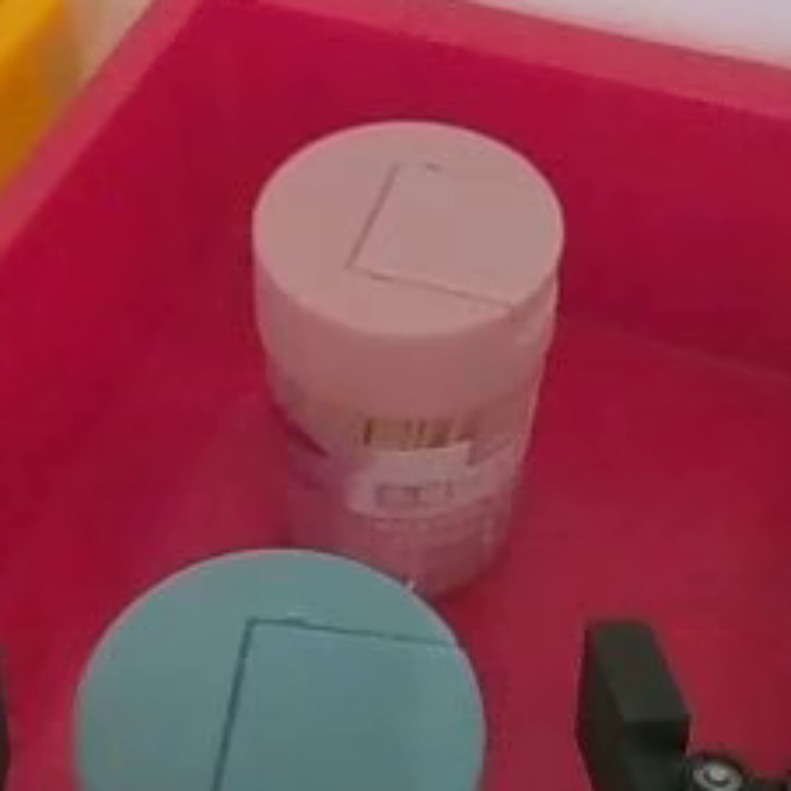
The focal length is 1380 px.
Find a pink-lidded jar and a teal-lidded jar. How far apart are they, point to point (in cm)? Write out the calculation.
Pink-lidded jar: pixel (407, 348), depth ≈ 20.6 cm
Teal-lidded jar: pixel (281, 750), depth ≈ 15.9 cm
Difference across the image ≈ 5.2 cm
Depth difference = 20.6 - 15.9 = 4.7 cm
Distance = √(difference across the image² + depth difference²) = √(5.2² + 4.7²) = 7.0 cm
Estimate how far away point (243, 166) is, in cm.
31.0
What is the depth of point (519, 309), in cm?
20.7
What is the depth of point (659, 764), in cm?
15.4
